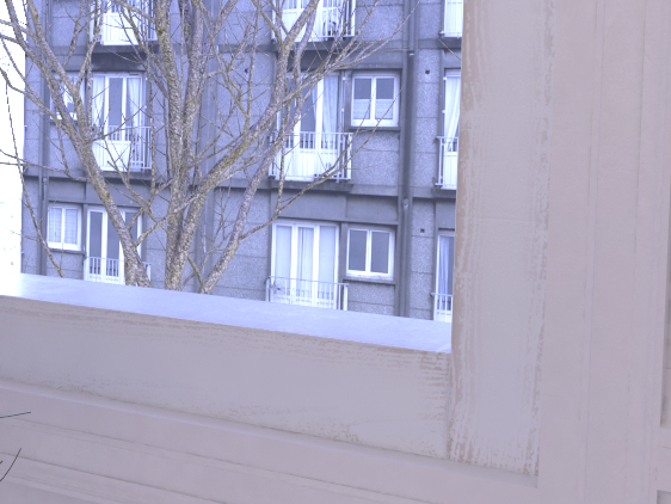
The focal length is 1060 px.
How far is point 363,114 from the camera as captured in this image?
4.72 m

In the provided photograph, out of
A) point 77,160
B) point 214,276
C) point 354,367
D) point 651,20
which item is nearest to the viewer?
point 651,20

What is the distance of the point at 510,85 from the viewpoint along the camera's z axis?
1.05m

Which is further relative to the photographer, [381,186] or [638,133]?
[381,186]

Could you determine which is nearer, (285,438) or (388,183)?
(285,438)

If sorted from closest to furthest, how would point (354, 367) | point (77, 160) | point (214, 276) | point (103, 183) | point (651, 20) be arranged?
point (651, 20) < point (354, 367) < point (103, 183) < point (214, 276) < point (77, 160)

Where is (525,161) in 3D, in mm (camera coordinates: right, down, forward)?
(187, -89, 1049)

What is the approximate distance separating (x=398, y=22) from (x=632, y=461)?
12.5ft

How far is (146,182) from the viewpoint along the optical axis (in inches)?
207

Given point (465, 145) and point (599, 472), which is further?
point (465, 145)

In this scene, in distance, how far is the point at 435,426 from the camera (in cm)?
111

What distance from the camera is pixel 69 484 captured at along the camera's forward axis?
1.27 metres

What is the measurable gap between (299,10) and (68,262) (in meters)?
1.84

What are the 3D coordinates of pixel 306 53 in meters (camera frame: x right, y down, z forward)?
(-0.13, -0.92, 4.83)

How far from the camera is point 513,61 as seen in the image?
41.2 inches

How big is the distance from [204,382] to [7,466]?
0.95ft

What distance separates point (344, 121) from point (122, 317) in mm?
3564

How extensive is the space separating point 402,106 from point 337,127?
1.09ft

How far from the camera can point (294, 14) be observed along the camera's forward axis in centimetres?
483

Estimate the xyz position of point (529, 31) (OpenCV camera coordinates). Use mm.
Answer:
(190, -216, 1037)

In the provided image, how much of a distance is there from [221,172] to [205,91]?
2.00m

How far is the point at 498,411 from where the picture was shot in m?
1.08

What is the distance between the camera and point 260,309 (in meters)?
1.33
